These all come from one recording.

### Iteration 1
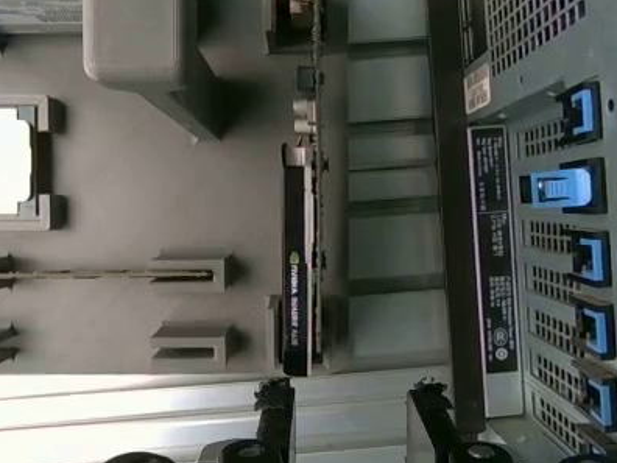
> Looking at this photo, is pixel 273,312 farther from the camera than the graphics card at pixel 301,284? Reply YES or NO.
YES
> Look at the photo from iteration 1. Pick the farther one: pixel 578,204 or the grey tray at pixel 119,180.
the grey tray at pixel 119,180
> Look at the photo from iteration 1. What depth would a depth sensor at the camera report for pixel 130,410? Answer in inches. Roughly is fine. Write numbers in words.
thirteen inches

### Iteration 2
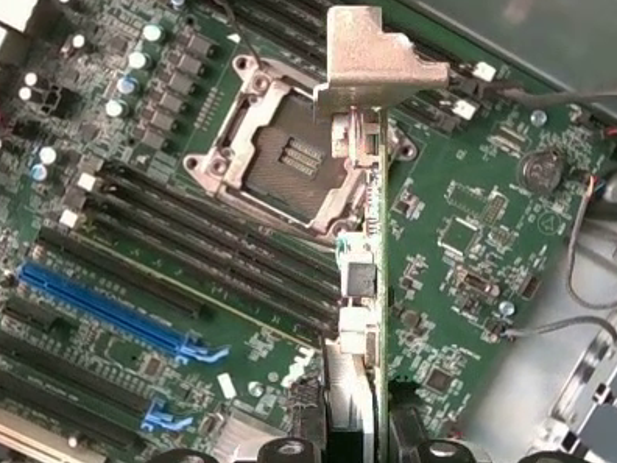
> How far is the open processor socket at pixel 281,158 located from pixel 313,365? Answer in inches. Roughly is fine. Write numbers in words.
four inches
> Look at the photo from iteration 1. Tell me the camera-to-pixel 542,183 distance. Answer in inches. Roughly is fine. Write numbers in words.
seven inches
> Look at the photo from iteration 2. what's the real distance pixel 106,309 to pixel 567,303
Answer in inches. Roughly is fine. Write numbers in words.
ten inches
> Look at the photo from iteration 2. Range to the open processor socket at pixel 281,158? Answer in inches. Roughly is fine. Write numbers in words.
twelve inches
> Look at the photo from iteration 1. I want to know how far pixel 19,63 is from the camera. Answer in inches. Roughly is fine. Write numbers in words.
twelve inches
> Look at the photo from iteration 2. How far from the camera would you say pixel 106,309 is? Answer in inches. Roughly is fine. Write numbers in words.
thirteen inches
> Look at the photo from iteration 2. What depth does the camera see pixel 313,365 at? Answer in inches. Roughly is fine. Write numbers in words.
thirteen inches
